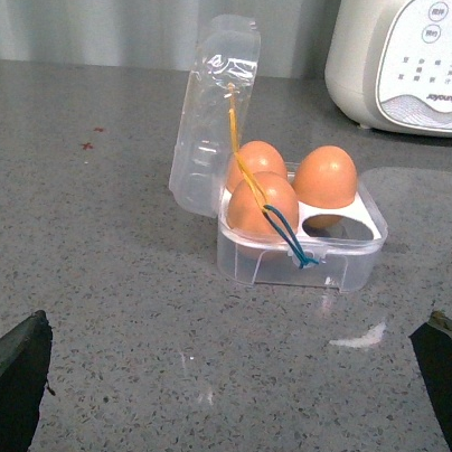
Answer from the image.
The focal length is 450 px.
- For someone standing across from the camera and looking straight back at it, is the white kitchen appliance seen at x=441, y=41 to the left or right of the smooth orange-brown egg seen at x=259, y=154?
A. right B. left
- B. left
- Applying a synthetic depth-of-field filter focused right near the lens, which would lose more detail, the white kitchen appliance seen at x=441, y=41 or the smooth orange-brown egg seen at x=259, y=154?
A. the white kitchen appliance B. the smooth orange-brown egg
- A. the white kitchen appliance
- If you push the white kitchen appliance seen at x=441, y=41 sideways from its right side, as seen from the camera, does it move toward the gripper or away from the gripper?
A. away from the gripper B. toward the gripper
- B. toward the gripper
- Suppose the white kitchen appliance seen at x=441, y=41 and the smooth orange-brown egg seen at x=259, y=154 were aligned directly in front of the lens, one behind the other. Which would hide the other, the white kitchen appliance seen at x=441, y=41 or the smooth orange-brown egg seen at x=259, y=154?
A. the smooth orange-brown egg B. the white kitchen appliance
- A. the smooth orange-brown egg
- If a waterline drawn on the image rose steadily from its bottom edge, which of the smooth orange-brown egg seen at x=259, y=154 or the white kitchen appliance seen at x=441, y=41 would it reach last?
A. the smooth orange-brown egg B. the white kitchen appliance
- B. the white kitchen appliance
